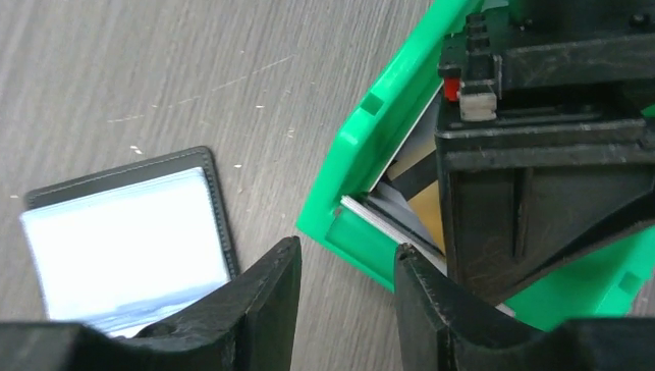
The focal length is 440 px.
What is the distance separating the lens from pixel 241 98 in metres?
0.25

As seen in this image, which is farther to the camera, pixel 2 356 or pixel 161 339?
pixel 161 339

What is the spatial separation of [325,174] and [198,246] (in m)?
0.09

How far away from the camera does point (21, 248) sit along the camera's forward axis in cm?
24.7

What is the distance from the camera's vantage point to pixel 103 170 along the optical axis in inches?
9.75

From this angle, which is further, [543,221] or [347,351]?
[347,351]

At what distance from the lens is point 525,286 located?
15.1cm

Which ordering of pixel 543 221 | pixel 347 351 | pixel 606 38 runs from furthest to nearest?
pixel 347 351, pixel 543 221, pixel 606 38

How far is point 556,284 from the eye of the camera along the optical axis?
6.96 inches

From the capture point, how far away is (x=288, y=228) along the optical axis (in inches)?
9.34

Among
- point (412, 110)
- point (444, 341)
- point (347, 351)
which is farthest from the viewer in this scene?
point (347, 351)

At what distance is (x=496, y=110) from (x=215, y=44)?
0.595 ft

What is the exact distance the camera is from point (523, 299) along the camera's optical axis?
19.2cm

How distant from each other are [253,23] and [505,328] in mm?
224

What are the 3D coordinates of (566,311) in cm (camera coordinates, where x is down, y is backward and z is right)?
(4.9, -16.3, 9.3)

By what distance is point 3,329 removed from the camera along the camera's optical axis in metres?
0.04

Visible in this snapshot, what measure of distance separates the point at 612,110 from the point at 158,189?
20.3 cm

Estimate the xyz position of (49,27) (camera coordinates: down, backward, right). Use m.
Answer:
(-0.089, -0.259, -0.157)

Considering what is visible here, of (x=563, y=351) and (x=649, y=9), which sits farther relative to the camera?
(x=649, y=9)

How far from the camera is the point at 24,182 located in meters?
0.25

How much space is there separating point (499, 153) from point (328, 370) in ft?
0.53

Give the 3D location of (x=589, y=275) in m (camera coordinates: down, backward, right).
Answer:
(0.034, -0.160, 0.100)

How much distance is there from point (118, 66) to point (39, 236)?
10.0 centimetres
